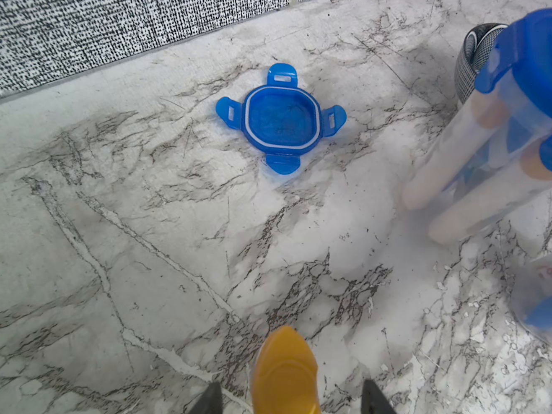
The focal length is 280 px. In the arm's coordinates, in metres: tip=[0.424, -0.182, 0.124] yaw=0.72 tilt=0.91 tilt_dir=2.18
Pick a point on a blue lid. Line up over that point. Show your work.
Blue lid: at (281, 118)
Going straight down, the gripper lands at: (265, 384)
Offset right in the picture ≈ 0.010 m
Offset up in the picture ≈ 0.221 m
Picture right, in the arm's axes = (cos(yaw), sin(yaw)) = (cos(0.72), sin(0.72)) = (0.752, 0.659)
Picture up, in the arm's axes = (-sin(yaw), cos(yaw)) = (-0.659, 0.752)
Move = offset right × picture right + offset up × picture up = 0.010 × (0.752, 0.659) + 0.221 × (-0.659, 0.752) = (-0.138, 0.173) m
Target = tip + move = (0.424, -0.182) + (-0.138, 0.173) = (0.286, -0.009) m
Distance to move = √((-0.138)² + 0.173²) = 0.221 m
Lined up already (within 0.02 m)? 0.221 ≥ 0.02, so no
